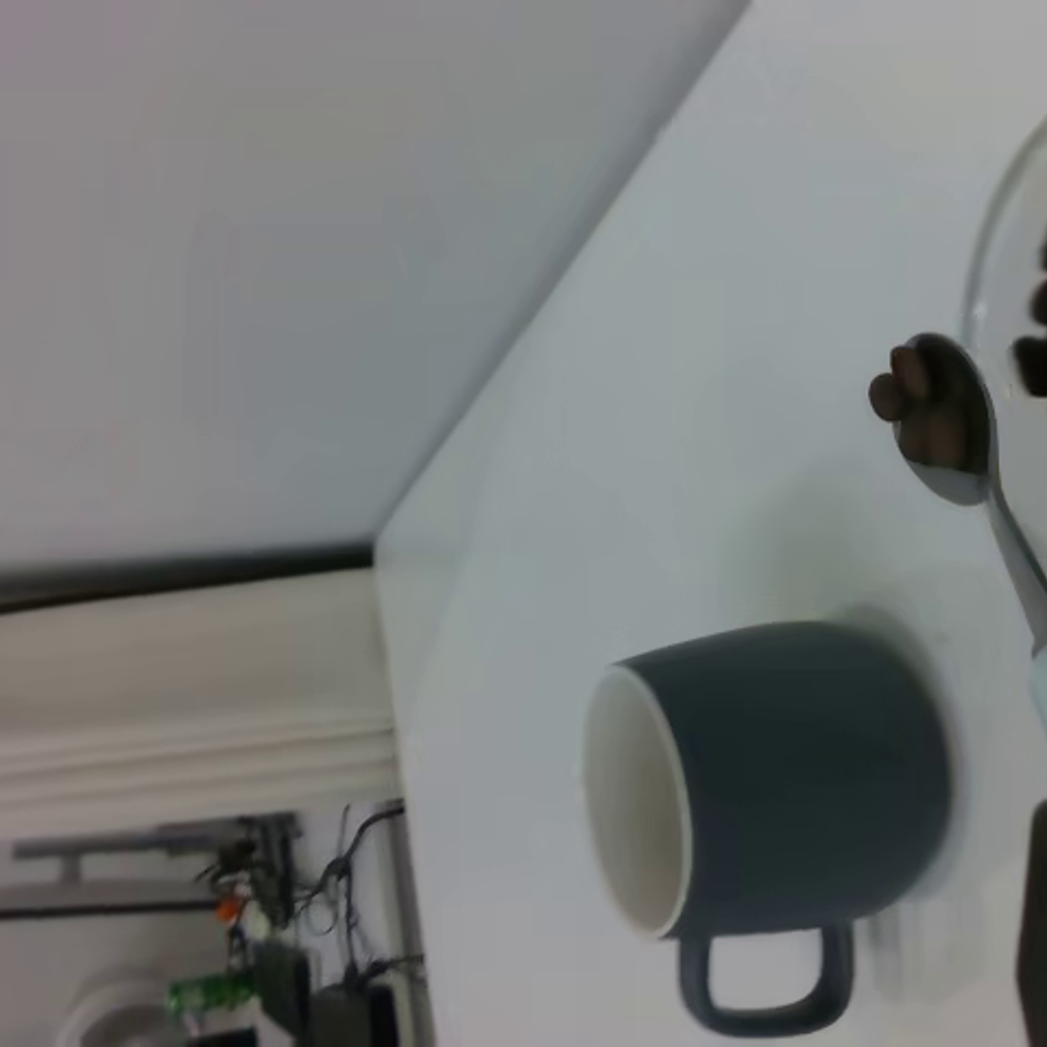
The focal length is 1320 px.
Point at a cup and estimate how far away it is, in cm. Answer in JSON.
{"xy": [766, 762], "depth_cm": 35.3}
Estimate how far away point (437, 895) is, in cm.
90.3
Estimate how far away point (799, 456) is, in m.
0.441
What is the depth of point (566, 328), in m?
0.618
